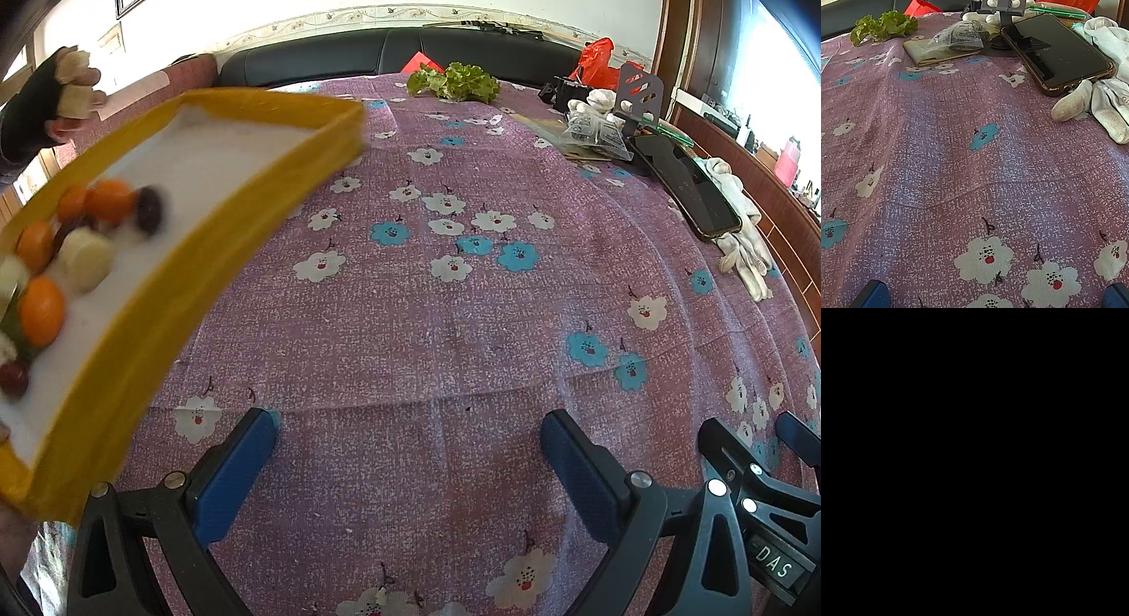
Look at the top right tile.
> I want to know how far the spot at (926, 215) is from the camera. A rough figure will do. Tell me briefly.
That's 13 cm.
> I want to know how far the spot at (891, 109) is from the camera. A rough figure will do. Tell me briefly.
That's 21 cm.
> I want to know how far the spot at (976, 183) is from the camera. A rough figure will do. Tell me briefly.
That's 15 cm.
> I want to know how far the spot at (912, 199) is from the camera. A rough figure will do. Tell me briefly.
That's 14 cm.
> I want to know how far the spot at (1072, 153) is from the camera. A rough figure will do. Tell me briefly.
That's 16 cm.
